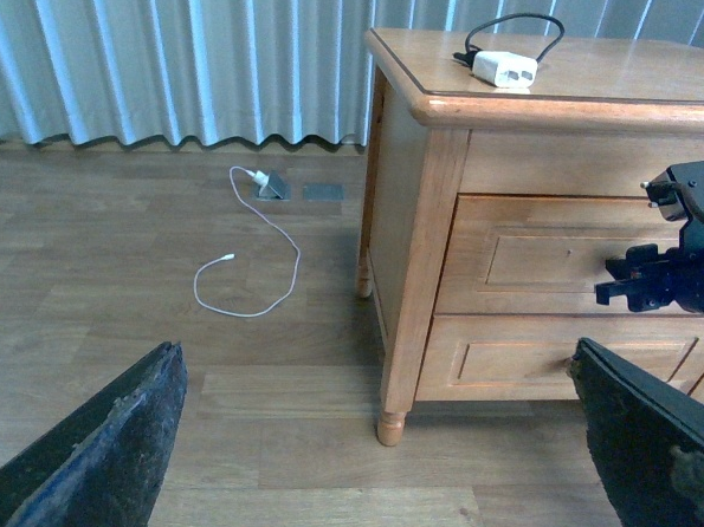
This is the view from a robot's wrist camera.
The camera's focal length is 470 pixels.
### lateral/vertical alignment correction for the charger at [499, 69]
14.3 centimeters right, 1.5 centimeters up

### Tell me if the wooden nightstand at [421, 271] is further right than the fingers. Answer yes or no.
Yes

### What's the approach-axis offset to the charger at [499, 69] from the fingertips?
35.8 centimeters

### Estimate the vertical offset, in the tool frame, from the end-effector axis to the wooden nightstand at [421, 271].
18.5 centimeters down

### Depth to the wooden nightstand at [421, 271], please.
50.0 centimeters

